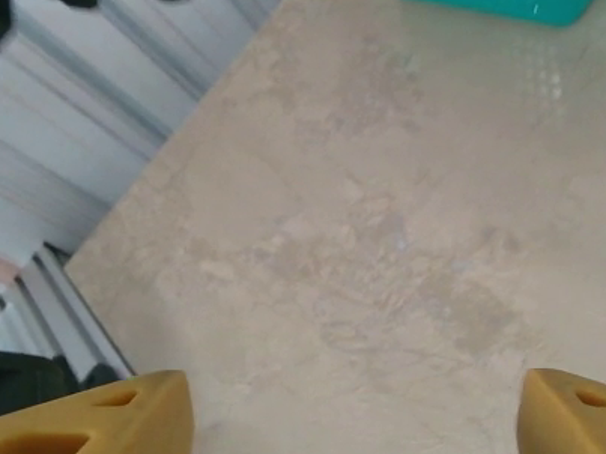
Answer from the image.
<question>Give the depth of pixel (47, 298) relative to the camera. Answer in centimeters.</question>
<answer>I'd estimate 64.6 centimeters.</answer>
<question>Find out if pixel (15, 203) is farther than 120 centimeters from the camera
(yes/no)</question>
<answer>No.</answer>
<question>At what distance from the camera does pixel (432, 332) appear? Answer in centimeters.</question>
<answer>Close to 38.6 centimeters.</answer>
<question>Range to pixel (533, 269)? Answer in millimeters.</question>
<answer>Close to 365 millimeters.</answer>
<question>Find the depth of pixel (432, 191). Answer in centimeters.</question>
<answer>Roughly 43.4 centimeters.</answer>
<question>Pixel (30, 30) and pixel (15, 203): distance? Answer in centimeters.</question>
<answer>It's about 18.7 centimeters.</answer>
